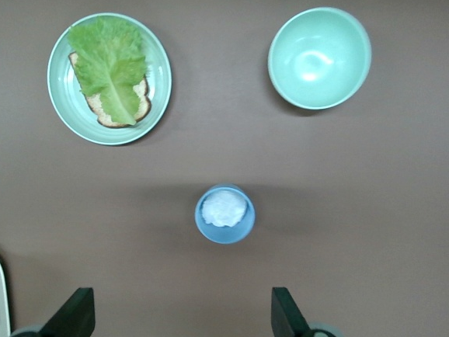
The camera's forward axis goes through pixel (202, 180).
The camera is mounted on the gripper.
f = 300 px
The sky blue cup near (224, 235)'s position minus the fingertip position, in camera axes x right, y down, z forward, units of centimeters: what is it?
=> 4.1, 1.8, 27.4
